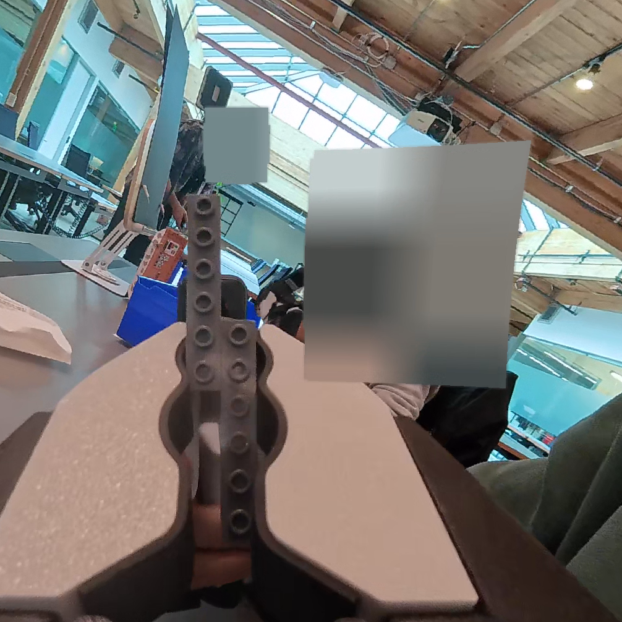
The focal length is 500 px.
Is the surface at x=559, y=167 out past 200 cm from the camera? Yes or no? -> Yes
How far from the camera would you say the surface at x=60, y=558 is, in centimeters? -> Depth: 5.9 cm.
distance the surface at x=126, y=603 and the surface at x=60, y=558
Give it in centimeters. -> About 1.1 cm, straight-line.
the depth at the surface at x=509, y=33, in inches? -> Roughly 166.1 in from the viewpoint.
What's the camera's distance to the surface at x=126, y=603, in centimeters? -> It's roughly 6.0 cm from the lens.
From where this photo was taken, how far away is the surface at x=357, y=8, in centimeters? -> The camera is 495.3 cm from the surface at x=357, y=8.
